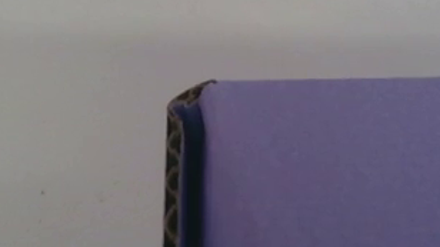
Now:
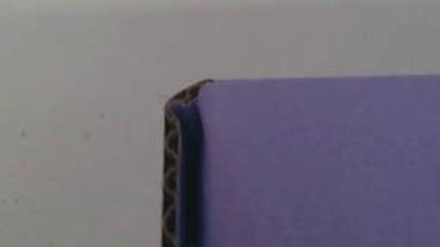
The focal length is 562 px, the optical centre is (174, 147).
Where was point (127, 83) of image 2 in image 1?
[139, 153]
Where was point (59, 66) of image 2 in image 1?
[78, 131]
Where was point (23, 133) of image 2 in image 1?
[40, 190]
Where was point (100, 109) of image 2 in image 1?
[113, 174]
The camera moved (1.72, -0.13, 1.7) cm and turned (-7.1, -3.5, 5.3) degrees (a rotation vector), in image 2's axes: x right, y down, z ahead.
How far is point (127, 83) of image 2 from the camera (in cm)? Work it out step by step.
In image 1: (139, 153)
Lens distortion: small
Without the rotation = (139, 153) rotated by (7.1, 3.5, -5.3) degrees = (171, 85)
Parallax in x = 171 - 127 = 44 px
Pixels from centre = 171 - 174 = -3 px
Depth = (focal length × move right - pixels from centre × move ahead) / parallax = (562 × 1.72 - (-3) × 1.7) / 44 = (966.64 - (-5.1)) / 44 = 971.74 / 44 = 22.1 cm
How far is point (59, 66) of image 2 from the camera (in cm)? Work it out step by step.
In image 1: (78, 131)
Lens distortion: small
Without the rotation = (78, 131) rotated by (7.1, 3.5, -5.3) degrees = (108, 69)
Parallax in x = 108 - 59 = 49 px
Pixels from centre = 108 - 174 = -66 px
Depth = (focal length × move right - pixels from centre × move ahead) / parallax = (562 × 1.72 - (-66) × 1.7) / 49 = (966.64 - (-112.2)) / 49 = 1078.84 / 49 = 22.0 cm
